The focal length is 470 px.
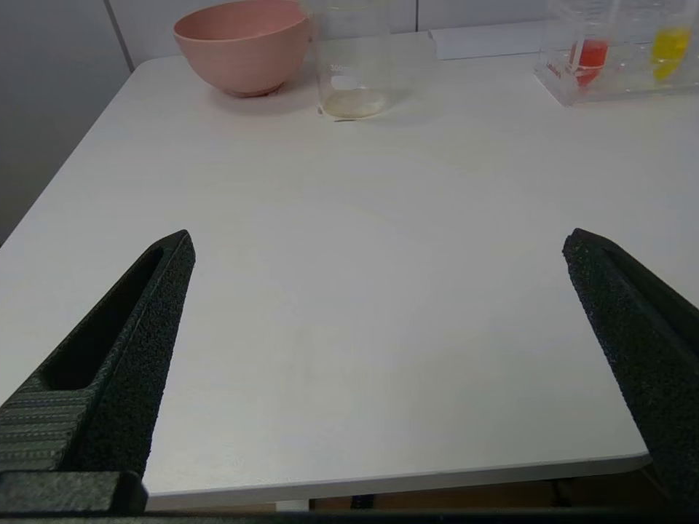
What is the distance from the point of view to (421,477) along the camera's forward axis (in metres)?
0.215

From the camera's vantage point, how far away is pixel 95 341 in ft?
0.269

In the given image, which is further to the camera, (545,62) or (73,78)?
(73,78)

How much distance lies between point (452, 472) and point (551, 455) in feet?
0.151

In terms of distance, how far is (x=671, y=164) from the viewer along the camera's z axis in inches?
14.44

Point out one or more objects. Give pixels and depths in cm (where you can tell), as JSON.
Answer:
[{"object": "red tube", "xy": [587, 55], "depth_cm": 43.2}, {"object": "beaker", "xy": [353, 69]}]

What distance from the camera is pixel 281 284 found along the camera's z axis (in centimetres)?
30.8

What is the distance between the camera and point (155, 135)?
468 millimetres

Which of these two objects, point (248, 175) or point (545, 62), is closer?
point (248, 175)

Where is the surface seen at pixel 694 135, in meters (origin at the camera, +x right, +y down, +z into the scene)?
(0.291, -0.107, 0.393)

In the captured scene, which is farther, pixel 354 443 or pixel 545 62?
pixel 545 62

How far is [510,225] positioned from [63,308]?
12.15 inches

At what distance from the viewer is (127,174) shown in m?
0.420

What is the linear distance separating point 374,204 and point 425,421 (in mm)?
178

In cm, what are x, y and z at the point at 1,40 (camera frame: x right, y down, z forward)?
(-48.5, -31.0, 64.3)

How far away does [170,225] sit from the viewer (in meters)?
0.363

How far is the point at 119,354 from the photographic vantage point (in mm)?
79

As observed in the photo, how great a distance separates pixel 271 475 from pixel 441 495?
0.264 ft
